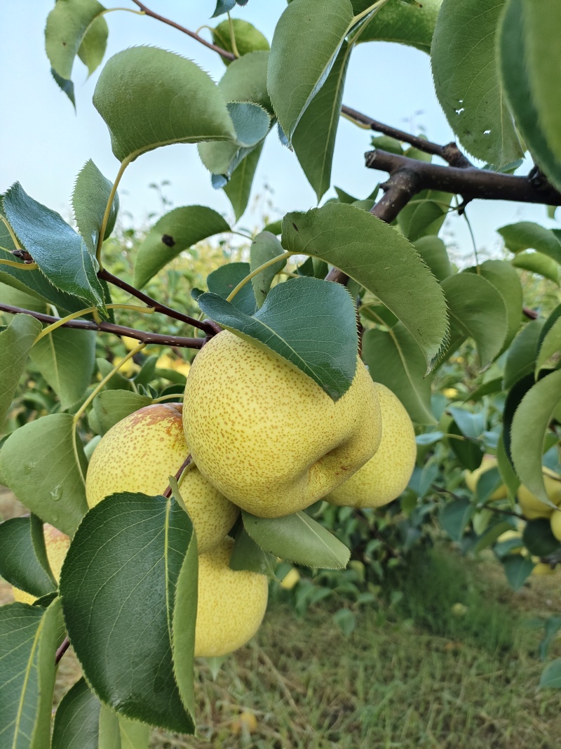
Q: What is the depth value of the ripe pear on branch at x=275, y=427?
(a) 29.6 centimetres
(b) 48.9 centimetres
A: a
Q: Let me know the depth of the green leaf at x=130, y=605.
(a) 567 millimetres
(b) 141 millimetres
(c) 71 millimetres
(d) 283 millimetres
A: d
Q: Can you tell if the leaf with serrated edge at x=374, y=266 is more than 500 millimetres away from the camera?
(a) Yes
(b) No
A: b
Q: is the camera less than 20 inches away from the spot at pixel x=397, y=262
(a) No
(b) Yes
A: b
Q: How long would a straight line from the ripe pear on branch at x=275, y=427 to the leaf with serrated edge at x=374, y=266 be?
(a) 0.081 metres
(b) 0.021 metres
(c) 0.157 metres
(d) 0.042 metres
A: a
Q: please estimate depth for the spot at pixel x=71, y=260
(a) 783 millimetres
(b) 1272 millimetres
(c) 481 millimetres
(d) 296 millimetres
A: d
